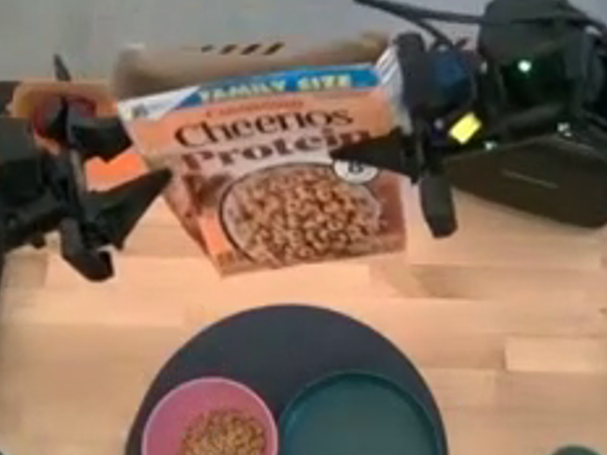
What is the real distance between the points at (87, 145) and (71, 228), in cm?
11.9
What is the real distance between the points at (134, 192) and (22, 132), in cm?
9.9
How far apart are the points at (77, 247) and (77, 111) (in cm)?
14.5
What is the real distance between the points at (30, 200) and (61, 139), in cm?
8.7
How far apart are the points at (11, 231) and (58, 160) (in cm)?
7.2
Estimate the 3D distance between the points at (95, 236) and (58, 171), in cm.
8.8
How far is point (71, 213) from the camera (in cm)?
66.1
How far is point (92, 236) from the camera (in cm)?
67.2
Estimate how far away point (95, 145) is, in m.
0.741
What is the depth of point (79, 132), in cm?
72.9
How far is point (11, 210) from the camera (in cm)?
68.7
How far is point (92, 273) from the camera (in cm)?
66.8
